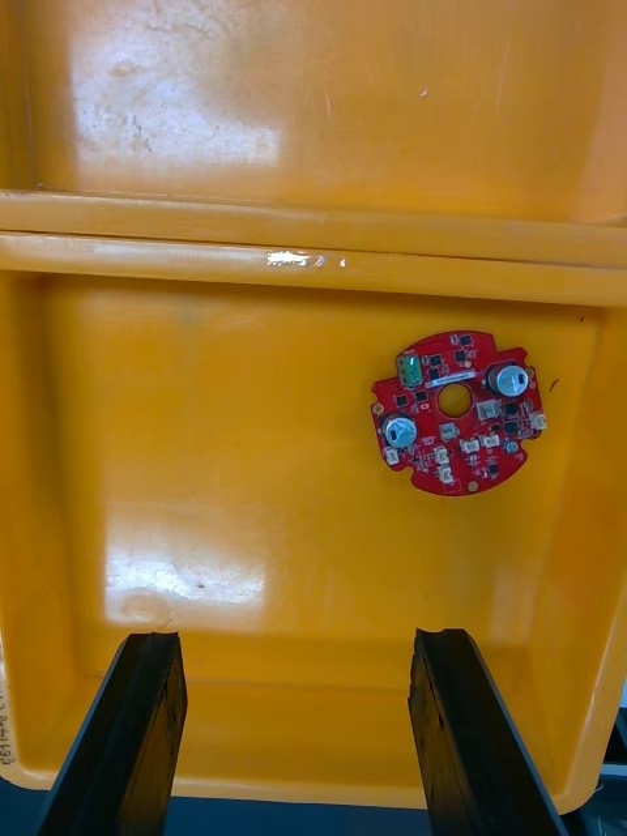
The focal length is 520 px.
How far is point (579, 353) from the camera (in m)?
0.28
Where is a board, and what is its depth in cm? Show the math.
Position in the image: (456, 412)
Endpoints: (374, 430), (540, 397)
Size in the image = sqrt((540 - 374)^2 + (430 - 397)^2) = 169 px
Real size ≈ 9.1 cm
Depth = focal length * real size / size in the image = 520 * 9.1 / 169 = 28.0 cm
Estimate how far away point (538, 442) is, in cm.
29.5
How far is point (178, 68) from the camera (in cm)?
24.2
